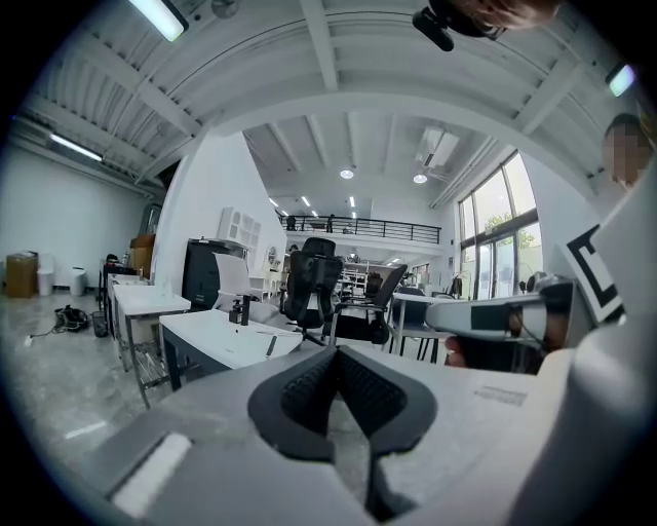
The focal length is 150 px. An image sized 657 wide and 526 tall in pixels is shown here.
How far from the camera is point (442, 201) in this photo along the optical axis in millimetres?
4991

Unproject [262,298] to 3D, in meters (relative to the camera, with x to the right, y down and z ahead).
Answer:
(-1.507, 0.691, 3.175)

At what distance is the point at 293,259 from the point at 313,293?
35.6 cm

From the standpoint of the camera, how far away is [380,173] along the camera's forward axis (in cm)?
558.4

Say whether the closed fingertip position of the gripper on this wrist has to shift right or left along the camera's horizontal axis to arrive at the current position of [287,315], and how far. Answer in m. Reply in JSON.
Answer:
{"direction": "left", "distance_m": 0.412}

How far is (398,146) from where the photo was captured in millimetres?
4090

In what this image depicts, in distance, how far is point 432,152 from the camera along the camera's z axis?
10.485ft

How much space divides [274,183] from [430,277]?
7.945 m

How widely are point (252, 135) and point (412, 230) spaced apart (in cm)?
687.6

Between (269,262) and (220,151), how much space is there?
112.29 inches

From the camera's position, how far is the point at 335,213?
6.609 m

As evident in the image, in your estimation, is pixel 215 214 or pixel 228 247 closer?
pixel 228 247

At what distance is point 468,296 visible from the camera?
3.803 metres

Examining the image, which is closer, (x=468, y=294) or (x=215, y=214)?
(x=215, y=214)

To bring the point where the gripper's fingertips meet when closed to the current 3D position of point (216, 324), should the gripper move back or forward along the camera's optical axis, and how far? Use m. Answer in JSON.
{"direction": "forward", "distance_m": 0.603}

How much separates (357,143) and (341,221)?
120.02 inches

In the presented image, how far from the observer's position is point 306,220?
6.730 m

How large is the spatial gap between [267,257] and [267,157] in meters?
4.468

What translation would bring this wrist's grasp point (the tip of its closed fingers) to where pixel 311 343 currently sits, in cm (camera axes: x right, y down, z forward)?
(-23.7, 82.3, 154.4)

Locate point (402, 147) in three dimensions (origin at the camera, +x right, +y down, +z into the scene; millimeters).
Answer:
(2331, -3914, 4082)

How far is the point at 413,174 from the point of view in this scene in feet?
16.779

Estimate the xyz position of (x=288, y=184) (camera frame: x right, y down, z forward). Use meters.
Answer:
(-1.883, -3.641, 6.255)

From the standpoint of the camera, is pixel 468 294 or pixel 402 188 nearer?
pixel 468 294

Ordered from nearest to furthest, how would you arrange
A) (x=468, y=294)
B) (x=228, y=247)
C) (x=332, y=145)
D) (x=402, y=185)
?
(x=228, y=247), (x=468, y=294), (x=332, y=145), (x=402, y=185)

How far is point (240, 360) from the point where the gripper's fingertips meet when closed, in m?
0.577

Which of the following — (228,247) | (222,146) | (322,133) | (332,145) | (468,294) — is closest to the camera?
(228,247)

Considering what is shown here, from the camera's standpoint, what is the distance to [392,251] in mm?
5932
